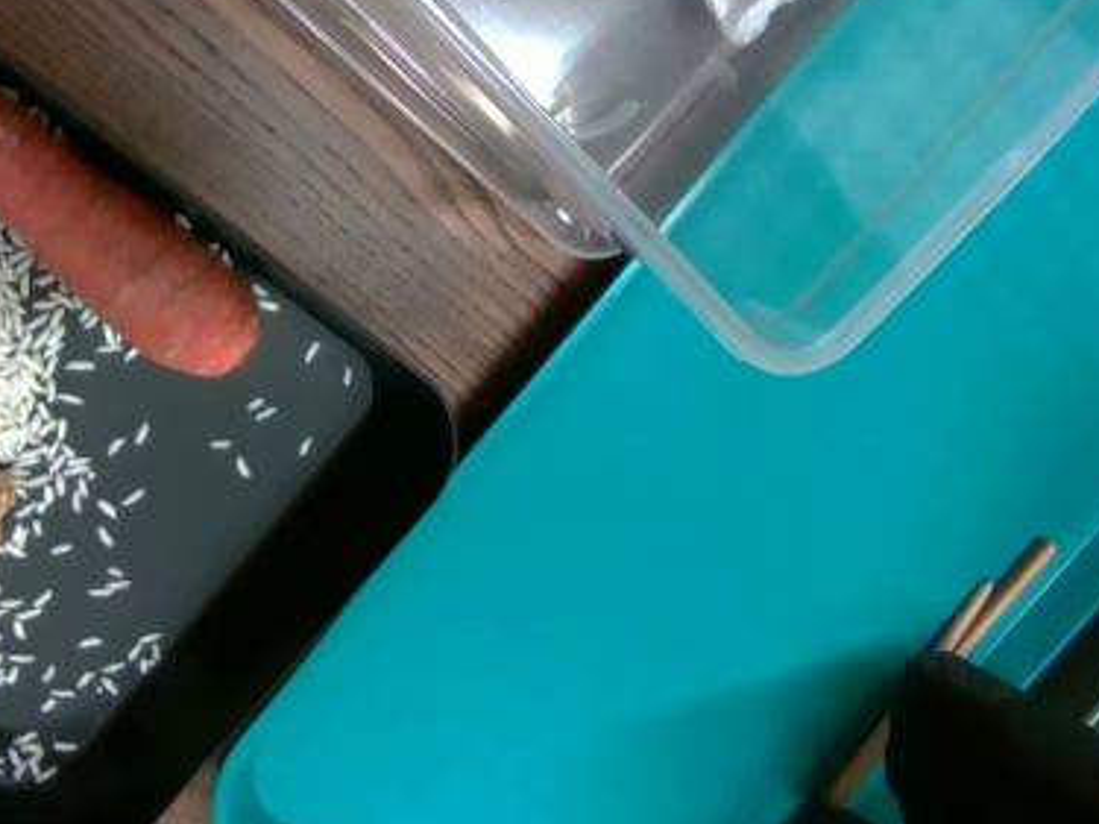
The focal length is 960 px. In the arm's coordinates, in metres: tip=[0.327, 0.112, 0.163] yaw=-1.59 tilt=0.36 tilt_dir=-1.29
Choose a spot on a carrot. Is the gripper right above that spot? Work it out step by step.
Carrot: at (106, 241)
Going straight down, the gripper lands at: (228, 294)
Gap right in the picture ≈ -0.025 m
Gap up in the picture ≈ 0.014 m
Picture right, in the arm's axes = (cos(yaw), sin(yaw)) = (cos(-1.59), sin(-1.59)) = (-0.019, -1.000)
Picture up, in the arm's axes = (-sin(yaw), cos(yaw)) = (1.000, -0.019)
Move = gap right * picture right + gap up * picture up = -0.025 * (-0.019, -1.000) + 0.014 * (1.000, -0.019) = (0.014, 0.025) m
New position = tip + move = (0.327, 0.112) + (0.014, 0.025) = (0.341, 0.137) m
Distance to move = sqrt(0.014^2 + 0.025^2) = 0.029 m
Lined up (within 0.02 m)? 0.029 >= 0.02, so no
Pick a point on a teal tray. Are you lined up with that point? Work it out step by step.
Teal tray: at (575, 699)
Going straight down, the gripper lands at: (228, 294)
Gap right in the picture ≈ 0.115 m
Gap up in the picture ≈ -0.170 m
Picture right, in the arm's axes = (cos(yaw), sin(yaw)) = (cos(-1.59), sin(-1.59)) = (-0.019, -1.000)
Picture up, in the arm's axes = (-sin(yaw), cos(yaw)) = (1.000, -0.019)
Move = gap right * picture right + gap up * picture up = 0.115 * (-0.019, -1.000) + (-0.170) * (1.000, -0.019) = (-0.172, -0.112) m
New position = tip + move = (0.327, 0.112) + (-0.172, -0.112) = (0.155, 0.000) m
Distance to move = sqrt((-0.172)^2 + (-0.112)^2) = 0.205 m
Lined up (within 0.02 m)? 0.205 >= 0.02, so no
